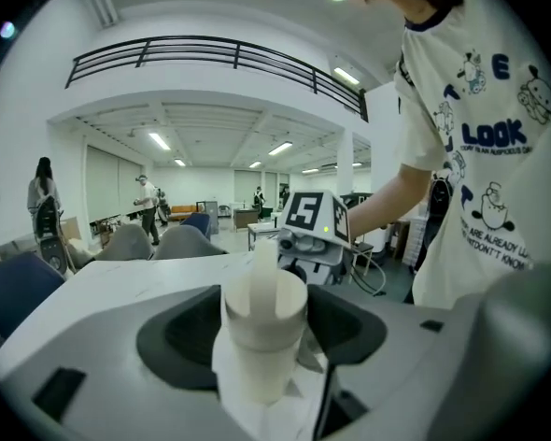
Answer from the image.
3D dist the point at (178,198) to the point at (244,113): 14 ft
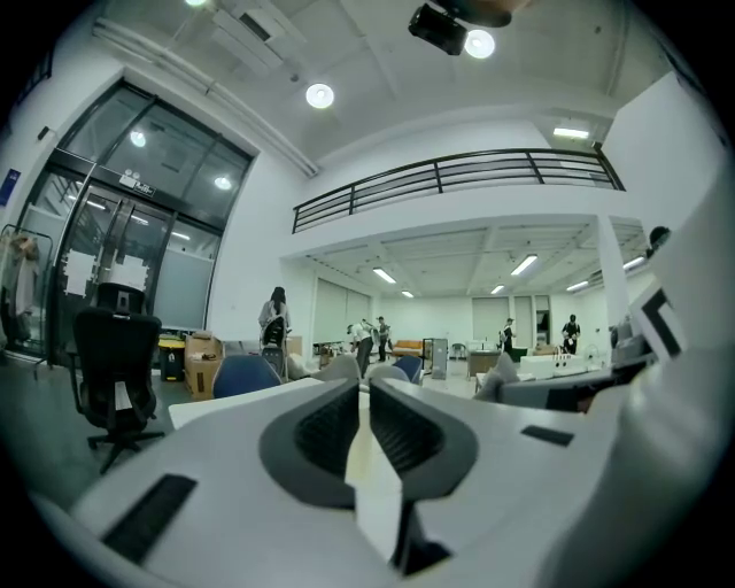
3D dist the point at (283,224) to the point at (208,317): 8 ft
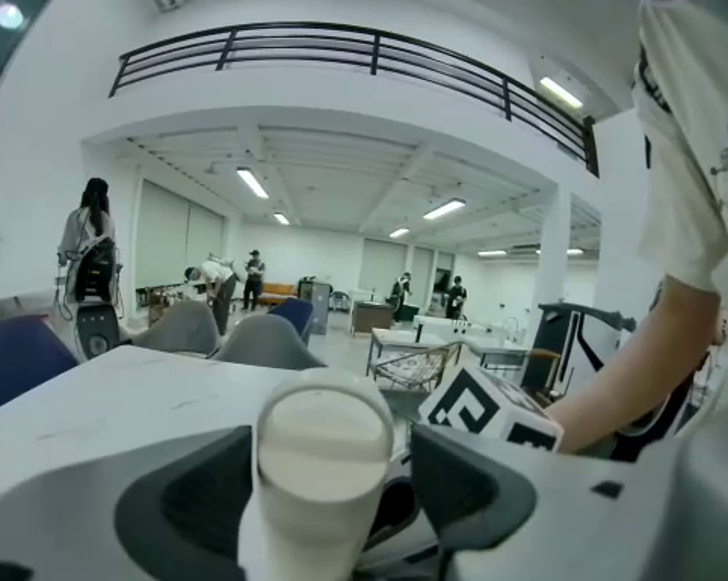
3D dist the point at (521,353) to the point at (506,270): 11 ft
